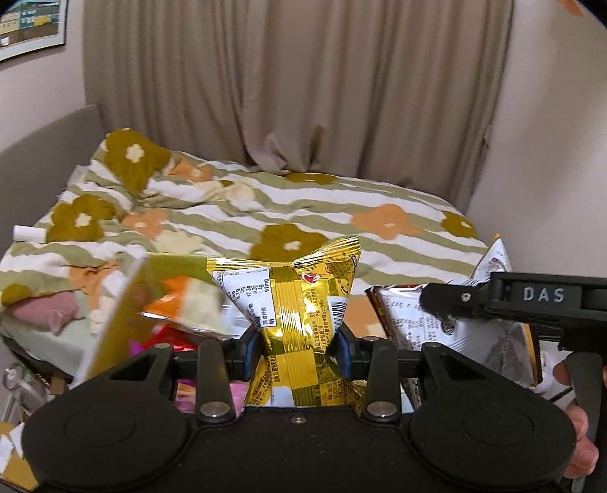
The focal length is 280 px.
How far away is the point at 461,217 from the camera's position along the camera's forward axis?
1.18m

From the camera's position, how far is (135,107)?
1139mm

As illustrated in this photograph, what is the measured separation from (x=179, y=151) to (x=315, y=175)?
2.460 ft

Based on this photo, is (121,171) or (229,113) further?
(229,113)

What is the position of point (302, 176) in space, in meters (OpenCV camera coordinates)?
(0.017, -0.403, 1.265)

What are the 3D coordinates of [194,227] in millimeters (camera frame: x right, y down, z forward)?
(-360, -122, 920)

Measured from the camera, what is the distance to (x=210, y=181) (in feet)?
3.52

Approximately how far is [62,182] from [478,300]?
1454mm

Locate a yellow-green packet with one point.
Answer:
(294, 322)

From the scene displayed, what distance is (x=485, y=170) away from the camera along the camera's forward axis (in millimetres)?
1186

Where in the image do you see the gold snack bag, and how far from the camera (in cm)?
[300, 300], 12.5 cm

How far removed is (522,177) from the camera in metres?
0.91

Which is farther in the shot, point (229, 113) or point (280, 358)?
point (229, 113)

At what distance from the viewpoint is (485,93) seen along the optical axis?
992 millimetres

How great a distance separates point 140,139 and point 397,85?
1.17 m

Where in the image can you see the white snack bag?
(414, 319)

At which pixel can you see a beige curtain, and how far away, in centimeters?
(304, 83), 106.4 centimeters

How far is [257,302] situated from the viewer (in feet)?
0.41

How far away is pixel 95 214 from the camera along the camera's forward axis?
81.8cm

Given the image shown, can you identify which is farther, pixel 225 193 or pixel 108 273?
pixel 225 193

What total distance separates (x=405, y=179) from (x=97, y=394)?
1535 mm

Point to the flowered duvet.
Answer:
(342, 212)
